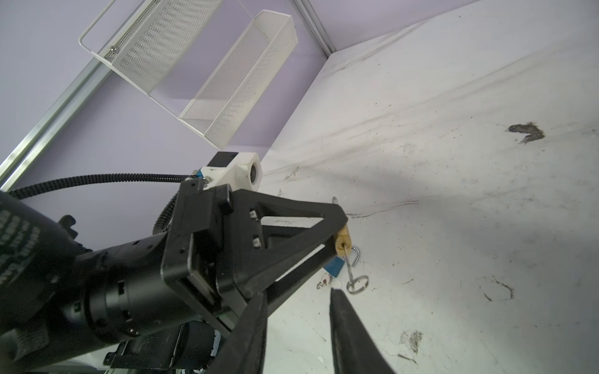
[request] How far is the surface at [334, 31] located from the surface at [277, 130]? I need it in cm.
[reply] 33.7 centimeters
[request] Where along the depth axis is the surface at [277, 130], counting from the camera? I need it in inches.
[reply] 26.9 inches
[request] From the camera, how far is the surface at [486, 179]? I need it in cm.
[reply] 23.7 centimeters
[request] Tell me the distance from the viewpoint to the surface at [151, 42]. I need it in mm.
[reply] 372 millimeters
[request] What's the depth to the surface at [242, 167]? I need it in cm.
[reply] 19.7 centimeters
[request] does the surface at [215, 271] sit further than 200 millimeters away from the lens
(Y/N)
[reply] N
